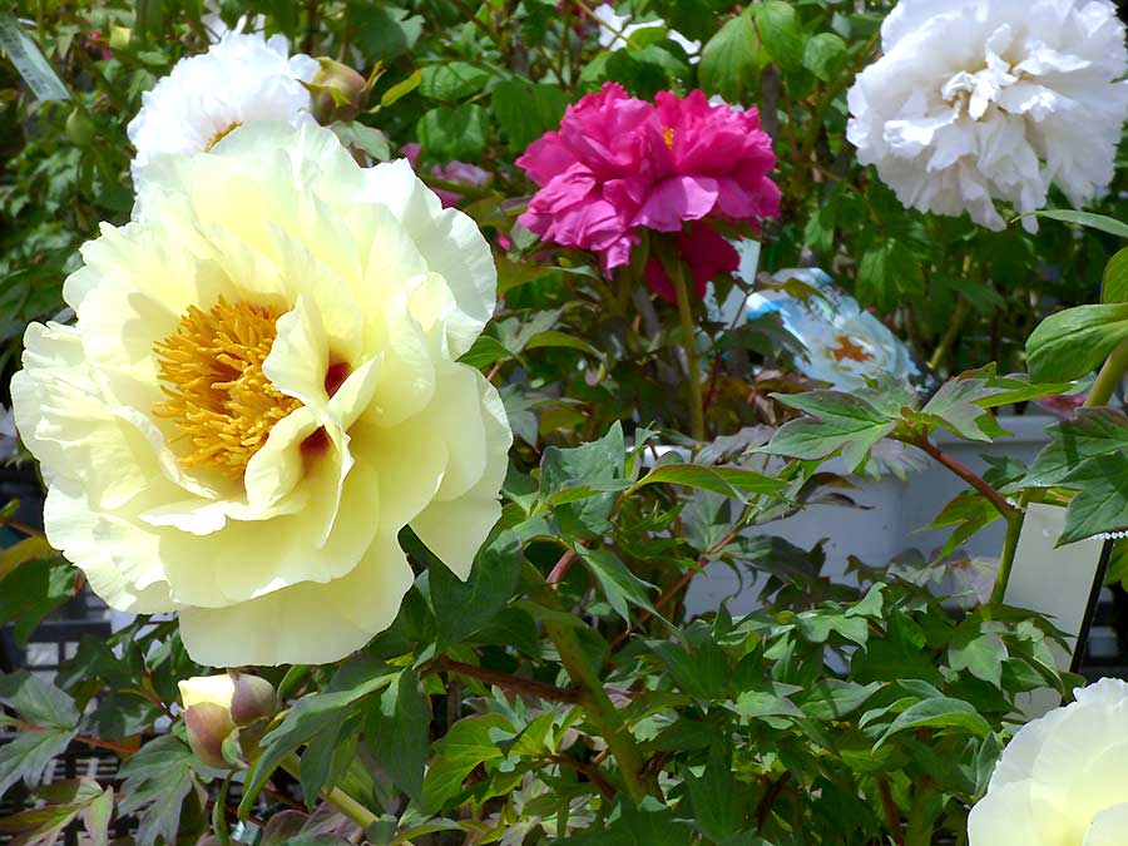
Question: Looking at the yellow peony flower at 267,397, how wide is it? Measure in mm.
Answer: about 182 millimetres

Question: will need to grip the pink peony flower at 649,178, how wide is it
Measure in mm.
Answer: about 132 millimetres

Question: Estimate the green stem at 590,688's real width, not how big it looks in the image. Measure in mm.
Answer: about 10 millimetres

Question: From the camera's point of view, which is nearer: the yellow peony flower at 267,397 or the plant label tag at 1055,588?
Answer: the yellow peony flower

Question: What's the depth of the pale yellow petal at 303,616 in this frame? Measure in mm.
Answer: about 790 millimetres

